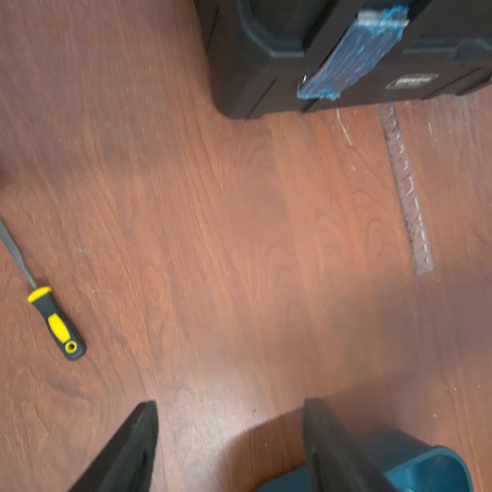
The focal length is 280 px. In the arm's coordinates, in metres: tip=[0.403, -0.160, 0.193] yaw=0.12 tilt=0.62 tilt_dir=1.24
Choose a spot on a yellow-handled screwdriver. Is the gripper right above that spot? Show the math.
Yellow-handled screwdriver: pixel (64, 333)
Where the gripper would land: (179, 320)
Offset right in the image ≈ -0.093 m
Offset up in the image ≈ -0.003 m
Image right, in the arm's axes = (cos(yaw), sin(yaw)) = (cos(0.12), sin(0.12)) = (0.993, 0.120)
Image up, in the arm's axes = (-sin(yaw), cos(yaw)) = (-0.120, 0.993)
Move = offset right × image right + offset up × image up = -0.093 × (0.993, 0.120) + (-0.003) × (-0.120, 0.993) = (-0.092, -0.014) m
Target = tip + move = (0.403, -0.160) + (-0.092, -0.014) = (0.311, -0.174) m
Distance to move = √((-0.092)² + (-0.014)²) = 0.093 m
Lined up (within 0.02 m)? 0.093 ≥ 0.02, so no
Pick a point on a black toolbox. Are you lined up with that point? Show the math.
Black toolbox: pixel (269, 42)
Where the gripper would land: (179, 320)
Offset right in the image ≈ 0.044 m
Offset up in the image ≈ 0.185 m
Image right, in the arm's axes = (cos(yaw), sin(yaw)) = (cos(0.12), sin(0.12)) = (0.993, 0.120)
Image up, in the arm's axes = (-sin(yaw), cos(yaw)) = (-0.120, 0.993)
Move = offset right × image right + offset up × image up = 0.044 × (0.993, 0.120) + 0.185 × (-0.120, 0.993) = (0.021, 0.189) m
Target = tip + move = (0.403, -0.160) + (0.021, 0.189) = (0.424, 0.029) m
Distance to move = √(0.021² + 0.189²) = 0.190 m
Lined up (within 0.02 m)? 0.190 ≥ 0.02, so no
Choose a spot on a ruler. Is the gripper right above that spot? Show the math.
Ruler: pixel (390, 124)
Where the gripper would land: (179, 320)
Offset right in the image ≈ 0.264 m
Offset up in the image ≈ 0.220 m
Image right, in the arm's axes = (cos(yaw), sin(yaw)) = (cos(0.12), sin(0.12)) = (0.993, 0.120)
Image up, in the arm's axes = (-sin(yaw), cos(yaw)) = (-0.120, 0.993)
Move = offset right × image right + offset up × image up = 0.264 × (0.993, 0.120) + 0.220 × (-0.120, 0.993) = (0.236, 0.250) m
Target = tip + move = (0.403, -0.160) + (0.236, 0.250) = (0.639, 0.090) m
Distance to move = √(0.236² + 0.250²) = 0.344 m
Lined up (within 0.02 m)? 0.344 ≥ 0.02, so no
